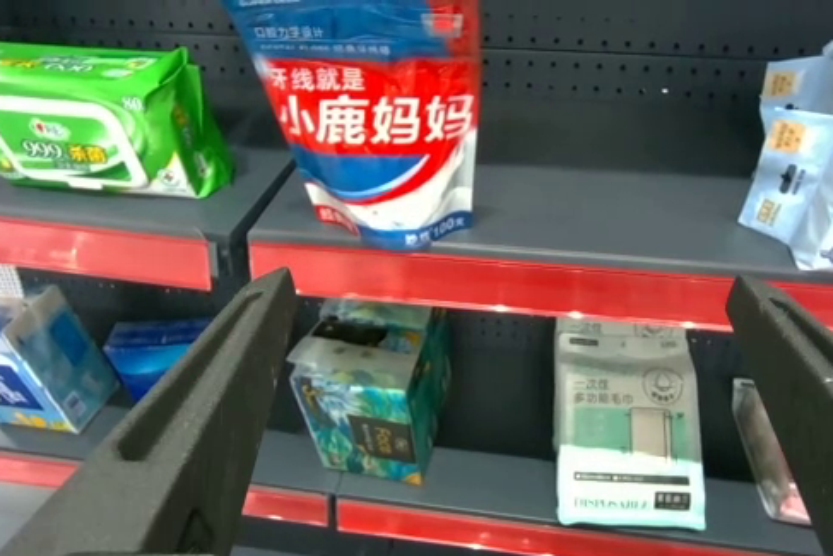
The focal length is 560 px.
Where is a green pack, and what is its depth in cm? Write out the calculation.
Location: (88, 118)
Opposite edges: (76, 186), (82, 48)
Size in pixels = sqrt((82 - 76)^2 + (186 - 48)^2) = 138 px
Actual size: about 11.0 cm
Distance = focal length * actual size / size in pixels = 560 * 11.0 / 138 = 44.6 cm
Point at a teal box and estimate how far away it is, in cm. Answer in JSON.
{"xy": [12, 348], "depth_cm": 69.3}
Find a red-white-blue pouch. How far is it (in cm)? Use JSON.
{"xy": [368, 65], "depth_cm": 35.7}
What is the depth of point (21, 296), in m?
0.712
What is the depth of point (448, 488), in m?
0.712
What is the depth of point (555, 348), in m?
0.819
